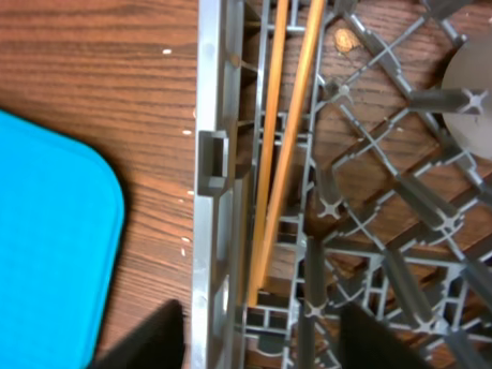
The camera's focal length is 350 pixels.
> I need the offset from my fingertips to the chopsticks at (285,151) along my own left/right, up/down and forward/back axes.
Roughly 0.015 m right, 0.001 m up and 0.145 m forward.
> How far should you strafe to line up with the dish rack at (208,216)?
About 0.024 m left.
> How far to go forward till I'm level with the dish rack at (208,216)?
The dish rack at (208,216): 0.070 m.
